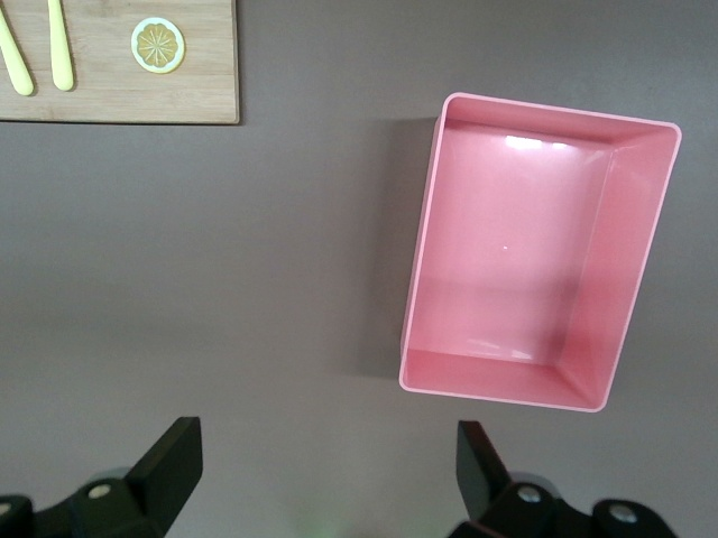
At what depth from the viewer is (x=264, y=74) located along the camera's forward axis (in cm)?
51.1

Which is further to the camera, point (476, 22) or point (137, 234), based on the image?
point (137, 234)

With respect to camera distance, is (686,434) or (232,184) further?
(686,434)

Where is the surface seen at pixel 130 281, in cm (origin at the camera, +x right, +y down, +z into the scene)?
(-30.5, 1.5, 57.0)

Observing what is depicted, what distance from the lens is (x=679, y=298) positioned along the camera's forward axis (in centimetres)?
57.0

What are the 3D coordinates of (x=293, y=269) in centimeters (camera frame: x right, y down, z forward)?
(-8.9, -0.2, 56.5)

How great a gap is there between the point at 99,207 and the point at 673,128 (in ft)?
2.16

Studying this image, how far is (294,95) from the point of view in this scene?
20.34 inches

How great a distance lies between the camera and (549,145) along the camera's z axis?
20.70 inches

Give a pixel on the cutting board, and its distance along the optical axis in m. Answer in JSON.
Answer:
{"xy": [118, 67], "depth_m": 0.496}

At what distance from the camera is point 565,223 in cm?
54.8

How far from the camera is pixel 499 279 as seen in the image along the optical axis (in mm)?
565

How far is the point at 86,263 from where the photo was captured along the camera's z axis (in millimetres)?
564

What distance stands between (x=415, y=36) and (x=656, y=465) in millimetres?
680

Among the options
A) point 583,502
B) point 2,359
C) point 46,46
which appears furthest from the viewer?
point 583,502

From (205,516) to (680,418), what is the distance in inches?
27.91

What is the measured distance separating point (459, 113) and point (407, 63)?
0.307ft

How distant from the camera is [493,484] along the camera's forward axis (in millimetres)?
113
